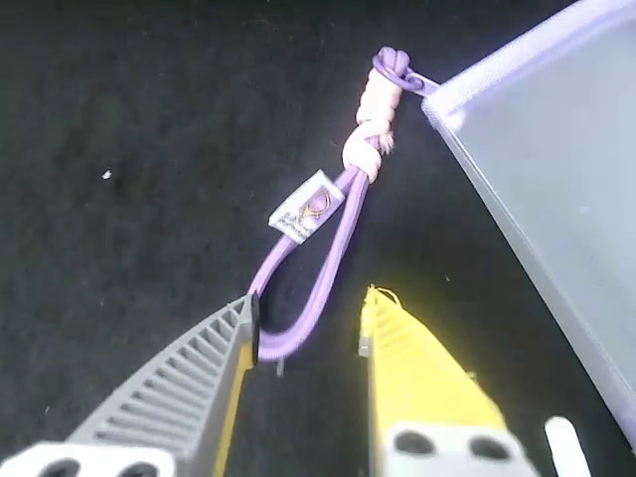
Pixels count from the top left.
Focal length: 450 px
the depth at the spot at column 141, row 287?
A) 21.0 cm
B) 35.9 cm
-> A
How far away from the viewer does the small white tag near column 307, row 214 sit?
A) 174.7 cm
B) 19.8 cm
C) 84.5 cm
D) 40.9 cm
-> B
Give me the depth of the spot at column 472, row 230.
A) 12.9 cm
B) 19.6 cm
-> B
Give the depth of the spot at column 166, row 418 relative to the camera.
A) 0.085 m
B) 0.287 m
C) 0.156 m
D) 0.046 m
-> A
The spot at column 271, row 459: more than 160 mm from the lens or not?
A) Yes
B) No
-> A
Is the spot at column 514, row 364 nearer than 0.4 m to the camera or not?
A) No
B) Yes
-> B
